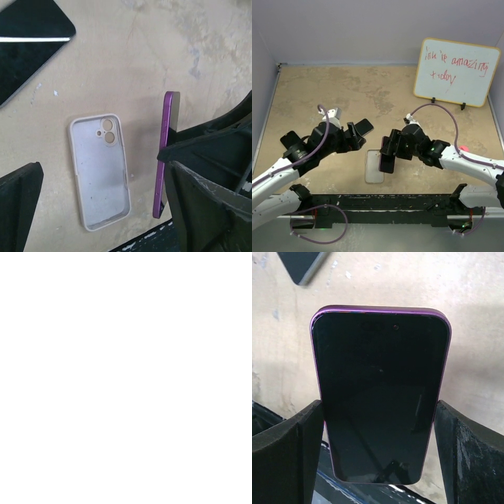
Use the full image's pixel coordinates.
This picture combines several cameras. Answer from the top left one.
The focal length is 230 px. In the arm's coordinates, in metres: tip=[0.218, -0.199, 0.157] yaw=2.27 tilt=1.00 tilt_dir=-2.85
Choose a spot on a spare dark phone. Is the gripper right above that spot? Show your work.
Spare dark phone: pixel (8, 49)
Spot straight below the gripper: (45, 153)
Error right in the picture: about -0.046 m
Error up in the picture: about 0.115 m
Picture right, in the arm's axes = (cos(yaw), sin(yaw)) = (cos(2.27), sin(2.27)) = (-0.644, 0.765)
Picture up, in the arm's axes = (-sin(yaw), cos(yaw)) = (-0.765, -0.644)
Move = error right * picture right + error up * picture up = -0.046 * (-0.644, 0.765) + 0.115 * (-0.765, -0.644) = (-0.058, -0.109) m
New position = tip + move = (0.218, -0.199) + (-0.058, -0.109) = (0.160, -0.308) m
Length of the move = sqrt((-0.058)^2 + (-0.109)^2) = 0.123 m
Lined up (within 0.02 m)? 0.123 >= 0.02, so no
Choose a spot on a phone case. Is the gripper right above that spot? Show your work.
Phone case: pixel (100, 173)
Spot straight below the gripper: (45, 153)
Error right in the picture: about 0.076 m
Error up in the picture: about -0.029 m
Picture right, in the arm's axes = (cos(yaw), sin(yaw)) = (cos(2.27), sin(2.27)) = (-0.644, 0.765)
Picture up, in the arm's axes = (-sin(yaw), cos(yaw)) = (-0.765, -0.644)
Move = error right * picture right + error up * picture up = 0.076 * (-0.644, 0.765) + (-0.029) * (-0.765, -0.644) = (-0.027, 0.077) m
New position = tip + move = (0.218, -0.199) + (-0.027, 0.077) = (0.191, -0.122) m
Length of the move = sqrt((-0.027)^2 + 0.077^2) = 0.082 m
Lined up (within 0.02 m)? 0.082 >= 0.02, so no
